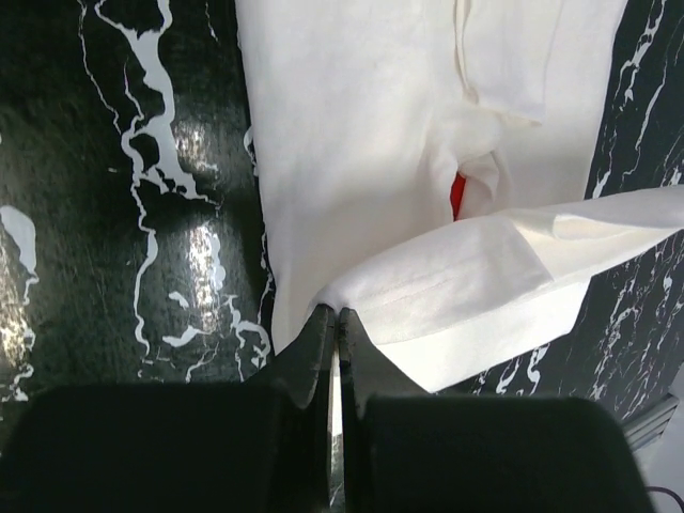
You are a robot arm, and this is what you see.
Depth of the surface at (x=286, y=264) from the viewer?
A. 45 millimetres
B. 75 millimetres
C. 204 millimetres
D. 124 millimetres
C
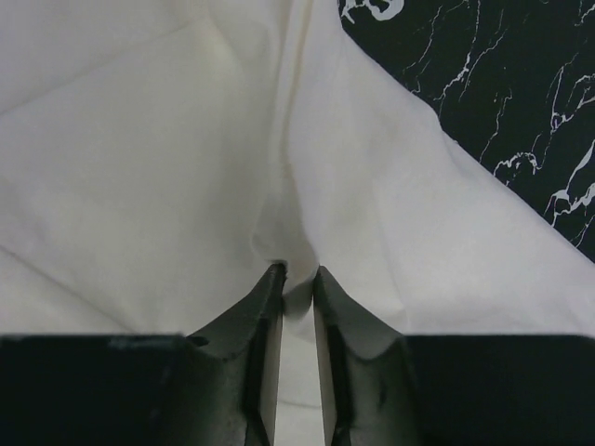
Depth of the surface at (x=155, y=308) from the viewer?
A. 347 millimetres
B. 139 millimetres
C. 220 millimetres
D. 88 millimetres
B
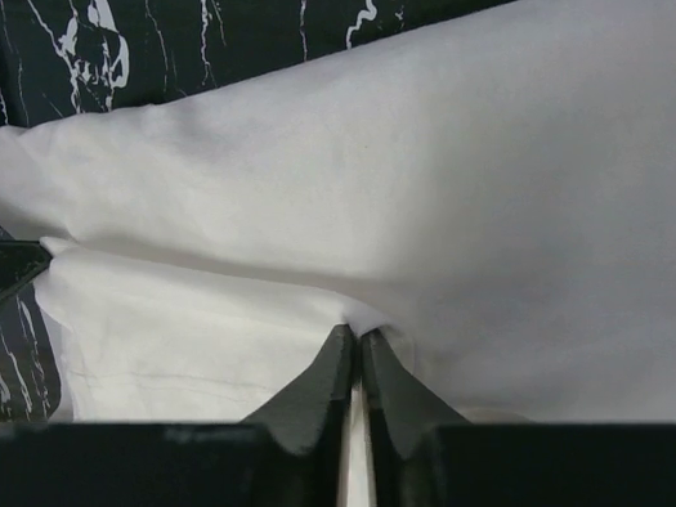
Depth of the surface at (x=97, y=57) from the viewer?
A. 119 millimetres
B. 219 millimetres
B
